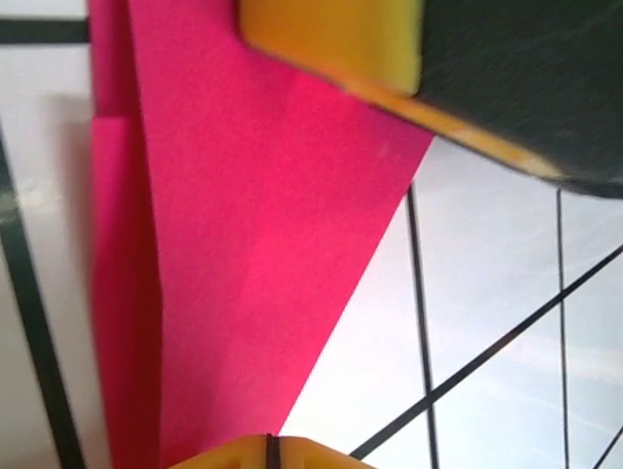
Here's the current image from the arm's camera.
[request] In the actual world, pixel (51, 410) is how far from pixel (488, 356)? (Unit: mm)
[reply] 145 mm
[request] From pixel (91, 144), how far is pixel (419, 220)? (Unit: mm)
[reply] 93 mm
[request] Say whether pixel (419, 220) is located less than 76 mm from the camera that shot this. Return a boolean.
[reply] False
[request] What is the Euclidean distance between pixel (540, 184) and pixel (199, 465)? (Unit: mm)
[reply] 173 mm
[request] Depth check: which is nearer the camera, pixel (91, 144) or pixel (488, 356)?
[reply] Pixel (91, 144)
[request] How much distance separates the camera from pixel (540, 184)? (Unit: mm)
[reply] 209 mm
